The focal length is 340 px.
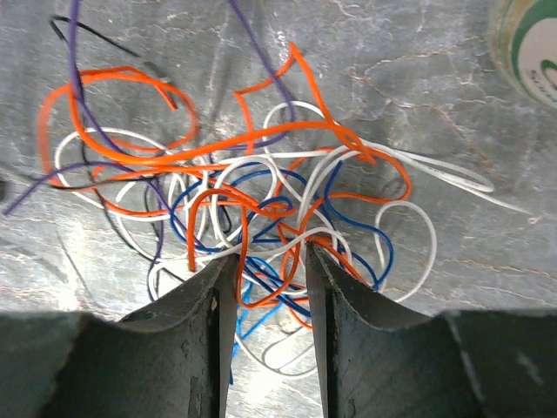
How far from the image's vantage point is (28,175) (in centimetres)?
19.1

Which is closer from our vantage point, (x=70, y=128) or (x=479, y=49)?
(x=479, y=49)

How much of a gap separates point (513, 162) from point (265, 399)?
0.645ft

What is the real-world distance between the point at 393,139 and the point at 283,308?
0.353ft

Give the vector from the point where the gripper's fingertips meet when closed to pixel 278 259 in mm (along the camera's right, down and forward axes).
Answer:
(3, 8, 25)

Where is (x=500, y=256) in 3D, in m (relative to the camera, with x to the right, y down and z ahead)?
(0.103, 0.022, 0.155)

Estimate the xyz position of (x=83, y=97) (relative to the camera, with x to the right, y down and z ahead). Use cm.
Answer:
(-9.5, -5.5, 16.6)

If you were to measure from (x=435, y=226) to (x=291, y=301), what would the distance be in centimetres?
8.1

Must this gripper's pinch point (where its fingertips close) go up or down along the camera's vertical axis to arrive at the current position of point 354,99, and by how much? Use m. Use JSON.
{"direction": "up", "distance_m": 0.064}

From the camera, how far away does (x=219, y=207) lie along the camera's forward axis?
0.17 meters

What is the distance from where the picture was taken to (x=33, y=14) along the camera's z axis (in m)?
0.16

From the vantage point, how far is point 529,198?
14.4cm

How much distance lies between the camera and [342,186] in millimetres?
158

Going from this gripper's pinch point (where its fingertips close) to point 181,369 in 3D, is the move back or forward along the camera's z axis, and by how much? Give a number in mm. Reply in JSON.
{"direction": "back", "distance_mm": 90}

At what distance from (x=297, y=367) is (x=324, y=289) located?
0.13m

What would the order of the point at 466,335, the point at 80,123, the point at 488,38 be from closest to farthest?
the point at 466,335 → the point at 488,38 → the point at 80,123

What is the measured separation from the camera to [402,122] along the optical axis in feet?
0.47

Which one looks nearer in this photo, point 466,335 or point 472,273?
point 466,335

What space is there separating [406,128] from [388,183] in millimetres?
25

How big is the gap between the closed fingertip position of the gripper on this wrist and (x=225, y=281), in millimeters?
42

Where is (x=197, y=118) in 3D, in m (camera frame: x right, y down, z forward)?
(-0.037, -0.042, 0.159)

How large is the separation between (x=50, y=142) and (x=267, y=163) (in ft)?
0.39

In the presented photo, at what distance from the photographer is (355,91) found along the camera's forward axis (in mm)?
141

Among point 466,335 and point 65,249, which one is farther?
point 65,249

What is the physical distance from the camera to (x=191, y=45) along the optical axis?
14.7 cm

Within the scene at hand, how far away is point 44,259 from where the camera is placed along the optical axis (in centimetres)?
21.4

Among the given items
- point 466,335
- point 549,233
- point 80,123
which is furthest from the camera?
point 80,123
